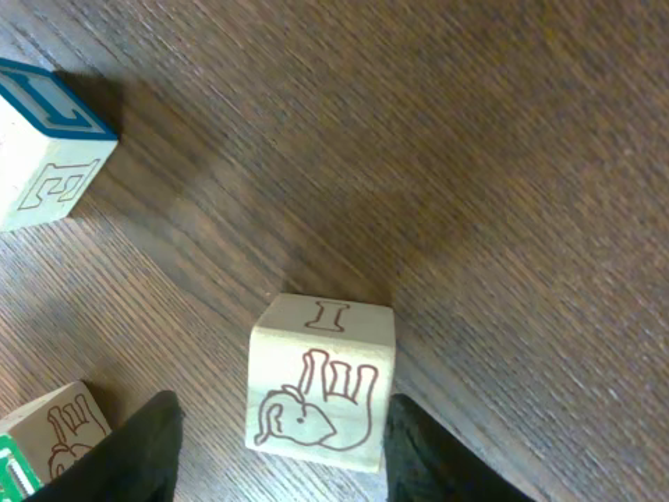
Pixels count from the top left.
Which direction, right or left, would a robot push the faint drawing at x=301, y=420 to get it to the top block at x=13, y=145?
Left
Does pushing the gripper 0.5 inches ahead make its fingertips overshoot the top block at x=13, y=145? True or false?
False
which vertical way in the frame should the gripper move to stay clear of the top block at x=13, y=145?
Down
